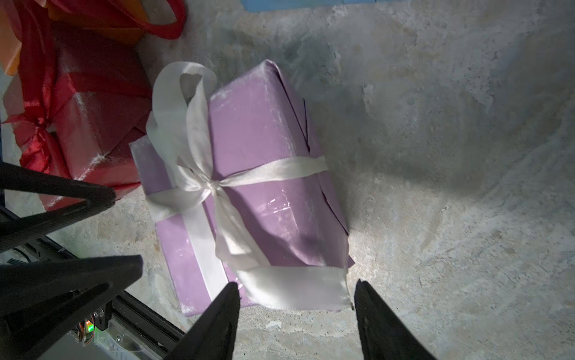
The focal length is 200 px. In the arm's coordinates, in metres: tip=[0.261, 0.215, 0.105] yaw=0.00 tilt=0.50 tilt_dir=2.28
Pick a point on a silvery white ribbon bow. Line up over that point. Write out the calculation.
Silvery white ribbon bow: pixel (310, 288)
Spot straight below the gripper: (305, 270)
Offset right in the picture: about 0.003 m
Offset up in the picture: about -0.009 m
Picture right, in the arm's axes = (cos(yaw), sin(yaw)) = (cos(0.00), sin(0.00)) = (1.000, 0.000)
Picture up, in the arm's axes = (-sin(yaw), cos(yaw)) = (0.000, 1.000)
Move = offset right * picture right + offset up * picture up = 0.003 * (1.000, 0.000) + (-0.009) * (0.000, 1.000) = (0.003, -0.009) m
Target = tip + move = (0.261, 0.215) + (0.003, -0.009) = (0.264, 0.206) m
Length of the move = sqrt(0.003^2 + (-0.009)^2) = 0.009 m
Lined up before the move (within 0.02 m)? 0.009 < 0.02, so yes
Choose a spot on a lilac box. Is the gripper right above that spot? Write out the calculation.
Lilac box: pixel (260, 129)
Spot straight below the gripper: (305, 270)
Offset right in the picture: about -0.029 m
Offset up in the picture: about 0.075 m
Picture right, in the arm's axes = (cos(yaw), sin(yaw)) = (cos(0.00), sin(0.00)) = (1.000, 0.000)
Picture up, in the arm's axes = (-sin(yaw), cos(yaw)) = (0.000, 1.000)
Move = offset right * picture right + offset up * picture up = -0.029 * (1.000, 0.000) + 0.075 * (0.000, 1.000) = (-0.029, 0.075) m
Target = tip + move = (0.261, 0.215) + (-0.029, 0.075) = (0.232, 0.290) m
Length of the move = sqrt((-0.029)^2 + 0.075^2) = 0.080 m
Lined up (within 0.02 m)? 0.080 >= 0.02, so no
